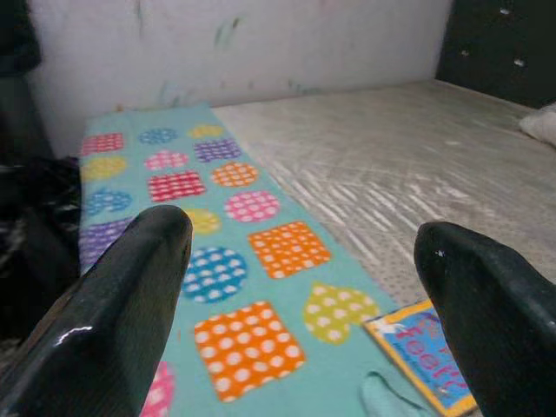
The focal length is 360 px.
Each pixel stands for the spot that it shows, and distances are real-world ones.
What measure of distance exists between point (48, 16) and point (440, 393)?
1.308 m

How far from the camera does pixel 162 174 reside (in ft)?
2.857

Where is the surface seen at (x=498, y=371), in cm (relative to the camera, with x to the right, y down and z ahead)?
(4.1, 3.1, 6.8)

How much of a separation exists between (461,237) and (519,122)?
4.593 ft

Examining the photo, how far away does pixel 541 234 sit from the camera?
0.705 m

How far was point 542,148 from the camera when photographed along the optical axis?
1.077 meters

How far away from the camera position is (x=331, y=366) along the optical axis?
45.6cm

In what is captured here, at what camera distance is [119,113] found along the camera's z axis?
1.209 meters

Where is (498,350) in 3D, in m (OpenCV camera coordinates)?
(0.041, 0.027, 0.068)

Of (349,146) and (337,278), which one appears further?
(349,146)

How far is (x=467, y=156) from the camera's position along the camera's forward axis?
3.329ft

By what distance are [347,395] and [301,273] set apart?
216mm

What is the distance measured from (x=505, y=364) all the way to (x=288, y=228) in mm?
638

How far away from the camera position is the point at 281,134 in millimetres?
1124

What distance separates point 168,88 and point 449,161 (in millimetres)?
963

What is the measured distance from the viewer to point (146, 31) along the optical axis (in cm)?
115.1

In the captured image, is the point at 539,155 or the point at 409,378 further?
the point at 539,155

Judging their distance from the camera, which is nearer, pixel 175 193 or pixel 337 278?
pixel 337 278

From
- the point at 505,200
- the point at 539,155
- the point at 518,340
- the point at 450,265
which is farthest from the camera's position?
the point at 539,155

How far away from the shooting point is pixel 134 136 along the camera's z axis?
3.453 feet

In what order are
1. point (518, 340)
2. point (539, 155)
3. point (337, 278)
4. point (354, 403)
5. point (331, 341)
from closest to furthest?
point (518, 340), point (354, 403), point (331, 341), point (337, 278), point (539, 155)

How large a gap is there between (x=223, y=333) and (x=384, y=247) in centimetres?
33.7

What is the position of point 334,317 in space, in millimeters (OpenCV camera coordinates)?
(75, 159, 521)
